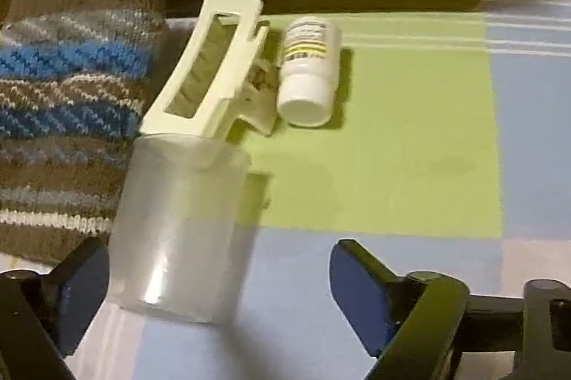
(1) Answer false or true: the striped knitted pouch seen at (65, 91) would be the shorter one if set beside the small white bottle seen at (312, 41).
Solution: false
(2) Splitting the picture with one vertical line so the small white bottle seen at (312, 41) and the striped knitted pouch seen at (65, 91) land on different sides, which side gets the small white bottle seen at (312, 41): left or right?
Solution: right
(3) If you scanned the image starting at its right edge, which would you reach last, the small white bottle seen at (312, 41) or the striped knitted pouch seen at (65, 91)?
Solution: the striped knitted pouch
